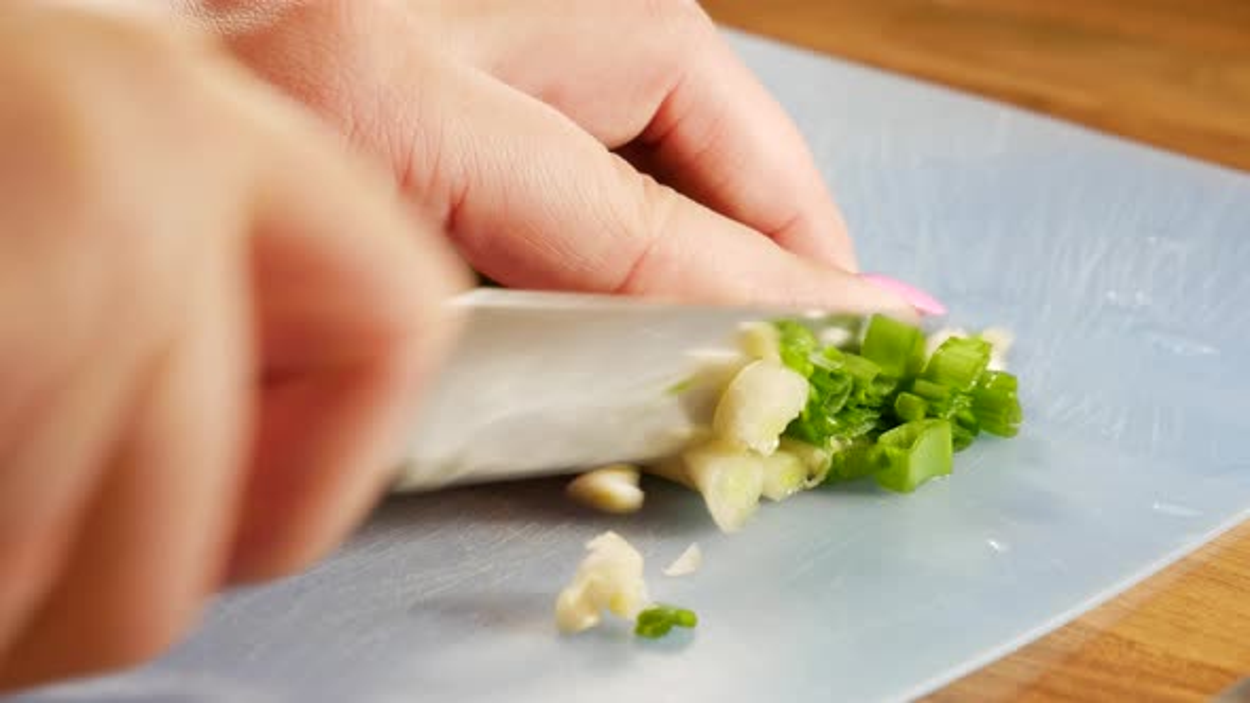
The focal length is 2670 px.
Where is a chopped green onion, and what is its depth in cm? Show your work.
Position in the image: (916, 454)
Opposite edges: (878, 483), (950, 426)
Apparent size = √((950 − 878)² + (483 − 426)²) = 92 px
Real size ≈ 1.5 cm
Distance from the camera = focal length × real size ÷ apparent size = 2670 × 1.5 ÷ 92 = 43.5 cm
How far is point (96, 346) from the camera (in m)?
0.259
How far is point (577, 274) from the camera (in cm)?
44.0
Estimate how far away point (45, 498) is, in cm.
26.5
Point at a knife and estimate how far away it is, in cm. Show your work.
Position in the image: (568, 386)
Opposite edges: (407, 437), (810, 314)
Apparent size = √((810 − 407)² + (437 − 314)²) = 421 px
Real size ≈ 6.4 cm
Distance from the camera = focal length × real size ÷ apparent size = 2670 × 6.4 ÷ 421 = 40.6 cm
